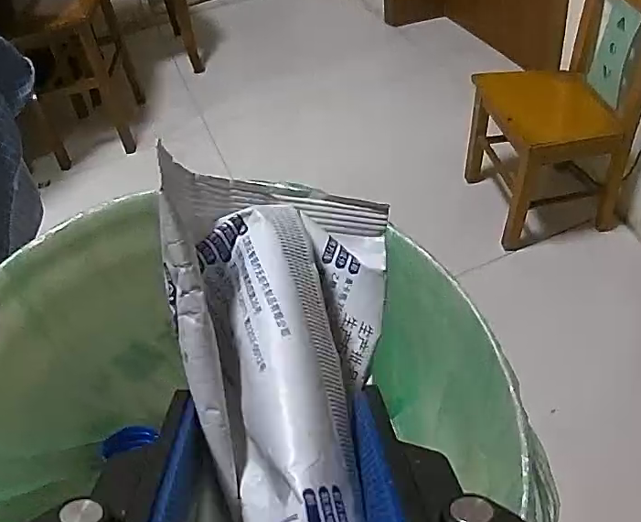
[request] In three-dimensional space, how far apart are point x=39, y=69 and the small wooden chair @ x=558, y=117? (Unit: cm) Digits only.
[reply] 139.2
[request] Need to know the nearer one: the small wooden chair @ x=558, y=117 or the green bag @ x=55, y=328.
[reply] green bag
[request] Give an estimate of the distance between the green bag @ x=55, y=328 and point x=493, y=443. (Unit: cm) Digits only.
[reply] 20.0
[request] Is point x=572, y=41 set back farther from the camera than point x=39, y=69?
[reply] no
